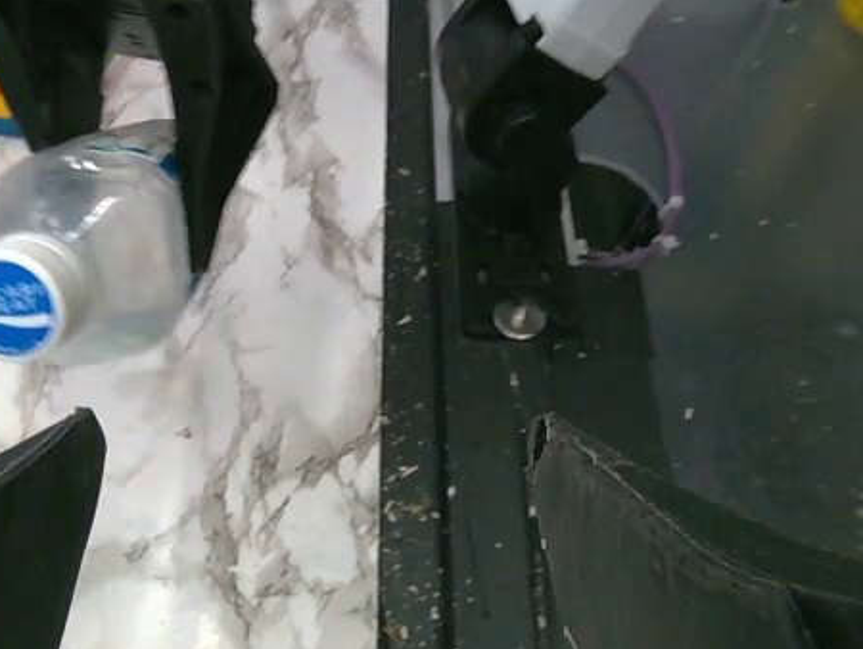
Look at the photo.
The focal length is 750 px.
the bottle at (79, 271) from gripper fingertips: 9 cm
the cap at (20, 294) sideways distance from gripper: 7 cm left
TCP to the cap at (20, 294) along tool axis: 5 cm
